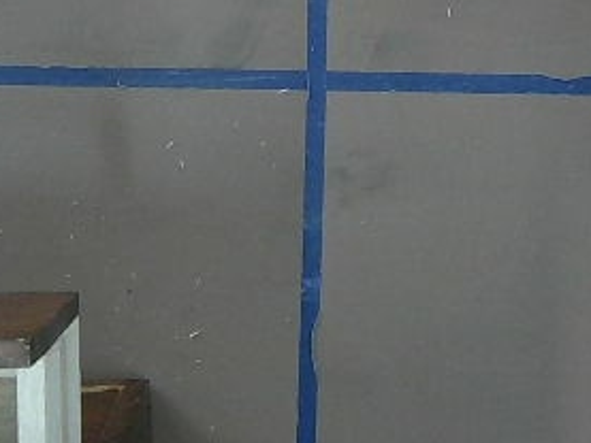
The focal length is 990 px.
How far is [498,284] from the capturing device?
513mm

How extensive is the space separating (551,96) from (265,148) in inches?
5.79

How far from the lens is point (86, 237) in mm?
502

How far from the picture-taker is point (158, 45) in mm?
488

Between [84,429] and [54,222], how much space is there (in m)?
0.10

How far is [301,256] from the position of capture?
0.51 m

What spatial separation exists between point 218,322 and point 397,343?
9.2 cm

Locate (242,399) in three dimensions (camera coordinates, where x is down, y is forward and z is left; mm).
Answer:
(90, 518, 27)

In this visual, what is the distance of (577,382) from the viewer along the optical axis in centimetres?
52.2

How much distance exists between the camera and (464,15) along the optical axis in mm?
490

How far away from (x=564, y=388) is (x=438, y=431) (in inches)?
2.70

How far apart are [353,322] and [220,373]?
0.237ft

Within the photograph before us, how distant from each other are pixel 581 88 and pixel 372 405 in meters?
0.19

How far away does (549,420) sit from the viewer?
0.53m

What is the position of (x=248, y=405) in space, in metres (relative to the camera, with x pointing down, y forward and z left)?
(0.094, 0.519, 0.024)

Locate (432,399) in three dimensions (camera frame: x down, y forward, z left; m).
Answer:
(0.091, 0.521, -0.070)

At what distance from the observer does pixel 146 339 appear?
51.1cm

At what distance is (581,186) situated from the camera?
1.660ft
